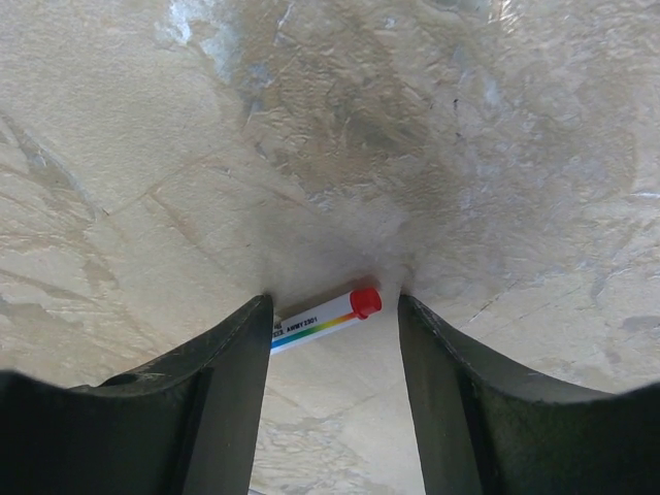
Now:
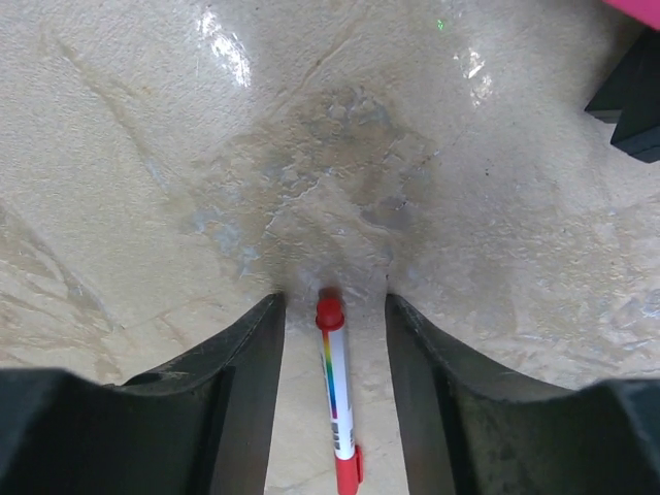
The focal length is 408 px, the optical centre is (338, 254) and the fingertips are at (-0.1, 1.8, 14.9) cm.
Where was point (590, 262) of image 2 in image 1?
out of view
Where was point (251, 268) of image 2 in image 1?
[262, 103]
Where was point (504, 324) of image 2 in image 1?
[618, 176]
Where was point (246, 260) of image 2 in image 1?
[256, 89]
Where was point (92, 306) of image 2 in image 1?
[62, 183]
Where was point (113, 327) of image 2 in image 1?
[95, 213]
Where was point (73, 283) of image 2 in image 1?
[31, 147]
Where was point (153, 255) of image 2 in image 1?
[126, 90]
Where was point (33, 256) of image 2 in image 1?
out of view
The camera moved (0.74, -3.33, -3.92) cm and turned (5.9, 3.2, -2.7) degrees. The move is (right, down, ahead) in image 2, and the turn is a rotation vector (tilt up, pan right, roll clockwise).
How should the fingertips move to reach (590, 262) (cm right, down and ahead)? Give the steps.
Same point in image 1: out of view, so can't triangulate
Depth by eye ≈ 13.6 cm
Right of the camera = (x − centre x) × depth / focal length = (590 − 338) × 13.6 / 408 = 8.4 cm
Down from the camera = (y − centre y) × depth / focal length = (262 − 254) × 13.6 / 408 = 0.3 cm
Offset = (right, down, depth) − fingertips = (8.4, 0.3, 13.6) − (-0.1, 1.8, 14.9) = (8.5, -1.5, -1.3) cm
If I closed now, would that point be between the fingertips? no
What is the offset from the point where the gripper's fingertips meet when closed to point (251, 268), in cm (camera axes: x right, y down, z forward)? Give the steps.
Same point in image 1: (262, 103)
Lens distortion: small
With the camera's turn undone = (262, 103) rotated by (-5.9, -3.2, 2.7) degrees = (247, 144)
Shift in y = 144 − 268 = -124 px
Pixels from centre = 144 − 254 = -110 px
Depth = (focal length × move down − pixels from centre × move ahead) / shift = (408 × (-3.33) − (-110) × (-3.92)) / (-124) = (-1358.64 − 431.2) / (-124) = -1789.84 / (-124) = 14.4 cm
Right of the camera = (x − centre x) × depth / focal length = (251 − 338) × 14.4 / 408 = -3.1 cm
Down from the camera = (y − centre y) × depth / focal length = (268 − 254) × 14.4 / 408 = 0.5 cm
Offset = (right, down, depth) − fingertips = (-3.1, 0.5, 14.4) − (-0.1, 1.8, 14.9) = (-3.0, -1.3, -0.5) cm
If I closed now, would that point be between the fingertips? maybe
